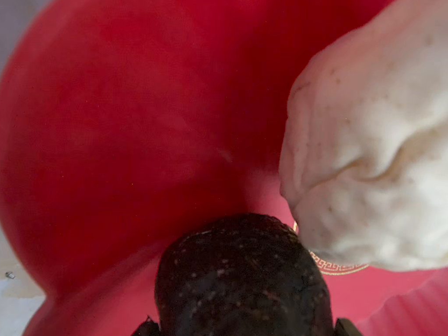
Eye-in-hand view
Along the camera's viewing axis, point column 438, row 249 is 0.063m out.
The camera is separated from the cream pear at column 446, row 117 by 0.051m.
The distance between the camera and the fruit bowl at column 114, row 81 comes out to 0.066m.
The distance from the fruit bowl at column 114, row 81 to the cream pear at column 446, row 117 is 0.067m.
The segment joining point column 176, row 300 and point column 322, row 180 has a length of 0.050m.
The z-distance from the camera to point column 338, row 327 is 0.087m.
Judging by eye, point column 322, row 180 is 0.072m from the camera.
